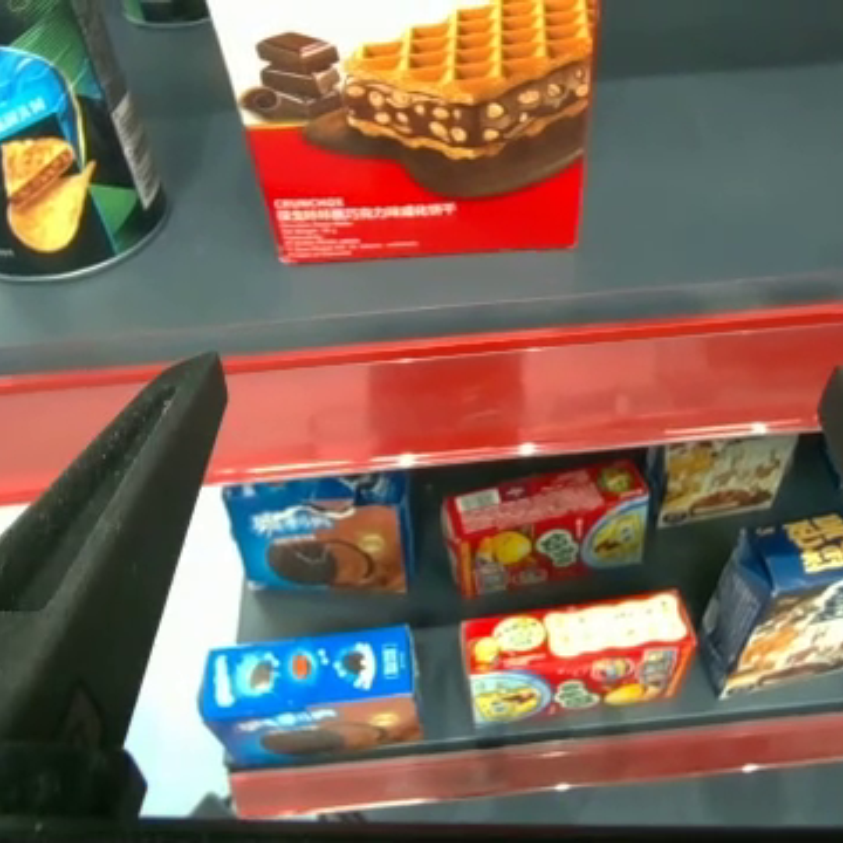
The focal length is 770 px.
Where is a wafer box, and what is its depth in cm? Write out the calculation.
Position in the image: (410, 97)
Opposite edges: (247, 131), (584, 131)
Apparent size = 584 - 247 = 337 px
Real size ≈ 9.3 cm
Distance = focal length · real size / apparent size = 770 · 9.3 / 337 = 21.2 cm
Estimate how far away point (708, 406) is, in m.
0.24
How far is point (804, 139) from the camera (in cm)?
28.1
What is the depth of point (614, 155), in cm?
27.8
